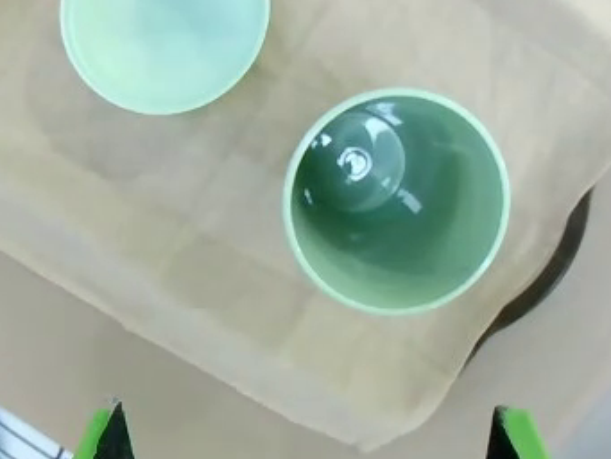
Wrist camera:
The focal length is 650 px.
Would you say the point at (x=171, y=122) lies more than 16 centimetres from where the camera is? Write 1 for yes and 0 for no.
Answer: 1
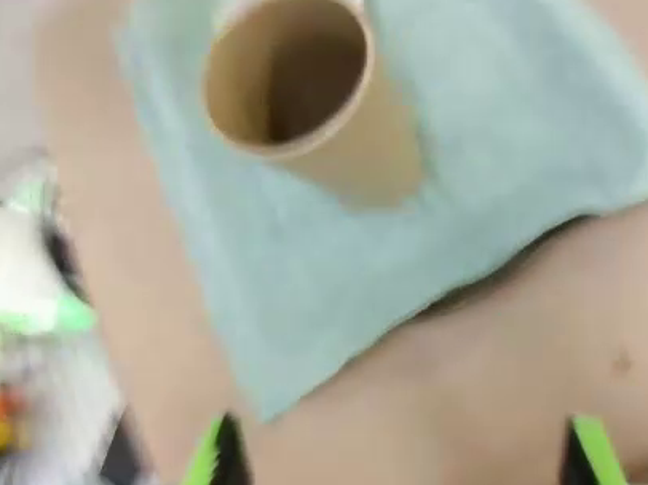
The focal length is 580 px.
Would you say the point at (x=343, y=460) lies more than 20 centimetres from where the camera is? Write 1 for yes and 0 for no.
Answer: 1
